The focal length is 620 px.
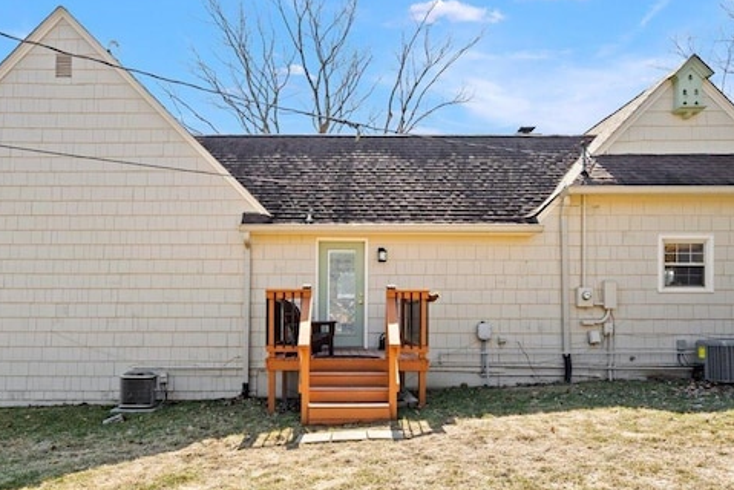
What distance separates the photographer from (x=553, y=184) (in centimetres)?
1112

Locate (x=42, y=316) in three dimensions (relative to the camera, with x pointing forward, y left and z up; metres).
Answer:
(9.52, 5.11, -1.12)

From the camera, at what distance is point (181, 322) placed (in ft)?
31.6

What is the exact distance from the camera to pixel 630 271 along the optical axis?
1006 cm

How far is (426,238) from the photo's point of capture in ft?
32.8

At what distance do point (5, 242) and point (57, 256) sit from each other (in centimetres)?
85

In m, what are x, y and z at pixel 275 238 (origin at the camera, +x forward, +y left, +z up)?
(9.81, 1.47, 0.11)

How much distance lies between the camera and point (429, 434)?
709 centimetres

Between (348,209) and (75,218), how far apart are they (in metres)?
4.35

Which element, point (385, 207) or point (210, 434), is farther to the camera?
point (385, 207)

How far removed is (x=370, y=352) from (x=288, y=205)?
2828 millimetres

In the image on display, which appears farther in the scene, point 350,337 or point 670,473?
point 350,337

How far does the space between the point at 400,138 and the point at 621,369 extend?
234 inches

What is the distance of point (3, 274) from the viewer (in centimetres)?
950

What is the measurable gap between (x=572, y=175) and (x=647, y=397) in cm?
363

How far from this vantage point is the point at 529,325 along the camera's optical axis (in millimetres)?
10012

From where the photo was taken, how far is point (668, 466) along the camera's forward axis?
559cm

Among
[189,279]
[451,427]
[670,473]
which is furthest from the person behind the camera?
[189,279]

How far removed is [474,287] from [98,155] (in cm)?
633

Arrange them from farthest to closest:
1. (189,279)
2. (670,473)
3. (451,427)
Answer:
(189,279) → (451,427) → (670,473)

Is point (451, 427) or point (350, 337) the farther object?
point (350, 337)

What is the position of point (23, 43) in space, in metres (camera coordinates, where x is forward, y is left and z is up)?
(9.47, 5.39, 3.17)

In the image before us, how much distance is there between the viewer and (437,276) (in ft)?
32.8
